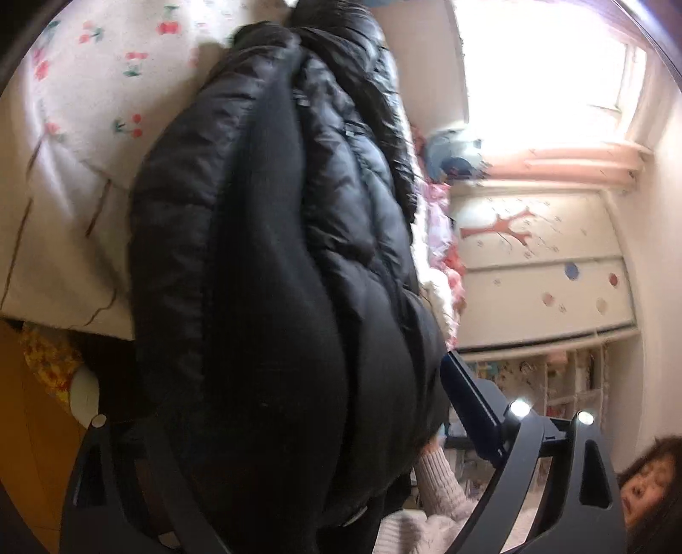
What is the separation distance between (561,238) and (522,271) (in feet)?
1.536

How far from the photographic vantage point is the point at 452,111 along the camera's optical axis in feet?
3.866

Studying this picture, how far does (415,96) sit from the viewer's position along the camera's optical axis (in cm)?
111.7

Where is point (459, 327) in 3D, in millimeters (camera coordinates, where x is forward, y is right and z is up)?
(1700, 833, -300)

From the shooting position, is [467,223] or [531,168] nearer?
[531,168]

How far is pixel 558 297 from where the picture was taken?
4.609 feet

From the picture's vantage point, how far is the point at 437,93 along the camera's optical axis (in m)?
1.077

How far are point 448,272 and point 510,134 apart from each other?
100.9cm

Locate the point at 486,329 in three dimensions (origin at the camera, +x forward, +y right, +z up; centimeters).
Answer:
(160.7, 101.2, -30.8)

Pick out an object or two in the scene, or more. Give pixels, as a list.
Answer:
- cherry-print white bed sheet (72,127)

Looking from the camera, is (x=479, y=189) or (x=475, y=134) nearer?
(x=475, y=134)

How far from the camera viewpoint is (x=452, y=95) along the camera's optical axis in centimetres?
107.3

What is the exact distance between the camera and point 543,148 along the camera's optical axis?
3.659 ft

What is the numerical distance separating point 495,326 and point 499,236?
684 mm

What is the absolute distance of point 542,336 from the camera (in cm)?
140.2

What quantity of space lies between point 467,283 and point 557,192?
1.185 meters

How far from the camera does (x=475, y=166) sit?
1.424 m
